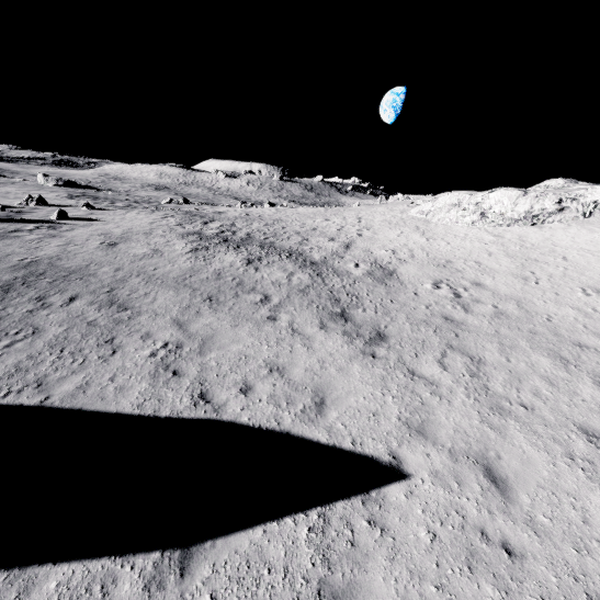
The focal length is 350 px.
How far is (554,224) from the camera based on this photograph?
2258 centimetres

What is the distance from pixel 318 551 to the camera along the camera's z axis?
556 cm

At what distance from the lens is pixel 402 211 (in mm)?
34830

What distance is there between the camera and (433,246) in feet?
72.8

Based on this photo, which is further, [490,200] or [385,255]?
[490,200]

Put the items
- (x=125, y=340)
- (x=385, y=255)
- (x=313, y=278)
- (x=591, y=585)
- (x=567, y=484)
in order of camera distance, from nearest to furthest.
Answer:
(x=591, y=585), (x=567, y=484), (x=125, y=340), (x=313, y=278), (x=385, y=255)

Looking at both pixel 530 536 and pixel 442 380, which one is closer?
pixel 530 536

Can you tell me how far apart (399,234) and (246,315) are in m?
17.0

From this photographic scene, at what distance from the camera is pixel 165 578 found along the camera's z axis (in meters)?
5.15

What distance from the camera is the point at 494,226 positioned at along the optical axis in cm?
2445

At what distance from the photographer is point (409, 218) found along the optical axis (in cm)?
3101

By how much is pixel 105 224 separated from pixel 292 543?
85.0ft

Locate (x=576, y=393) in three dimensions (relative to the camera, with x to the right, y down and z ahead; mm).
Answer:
(7449, 2518, 9166)

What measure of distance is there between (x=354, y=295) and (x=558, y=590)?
1110cm

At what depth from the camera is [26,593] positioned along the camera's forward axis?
490 cm

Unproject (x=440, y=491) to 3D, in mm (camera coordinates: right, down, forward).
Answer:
(2719, 3713, 6591)

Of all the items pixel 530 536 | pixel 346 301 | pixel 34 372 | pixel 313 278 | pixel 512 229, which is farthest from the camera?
pixel 512 229

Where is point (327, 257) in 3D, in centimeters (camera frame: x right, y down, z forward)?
(162, -245, 2038)

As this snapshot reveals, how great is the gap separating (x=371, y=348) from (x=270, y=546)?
22.2ft

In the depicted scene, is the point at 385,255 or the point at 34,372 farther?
the point at 385,255

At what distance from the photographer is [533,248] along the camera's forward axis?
19625 mm

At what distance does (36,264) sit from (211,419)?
12726mm

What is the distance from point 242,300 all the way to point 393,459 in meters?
8.78
